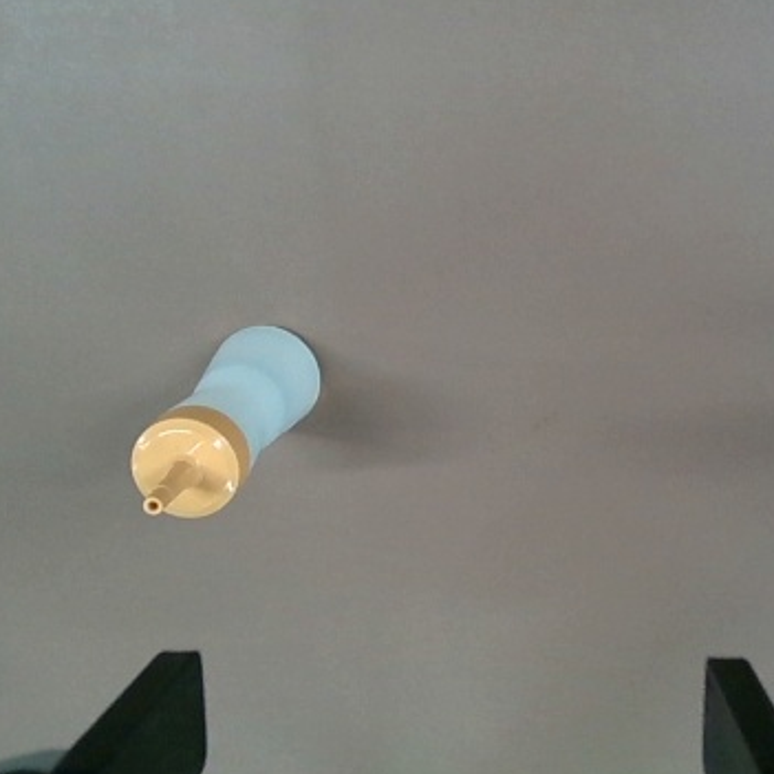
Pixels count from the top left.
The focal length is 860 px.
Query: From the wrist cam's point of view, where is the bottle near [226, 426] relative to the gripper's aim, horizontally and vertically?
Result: Left by 12.8 centimetres, then up by 0.0 centimetres.
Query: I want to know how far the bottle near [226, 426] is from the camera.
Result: 41.5 centimetres.
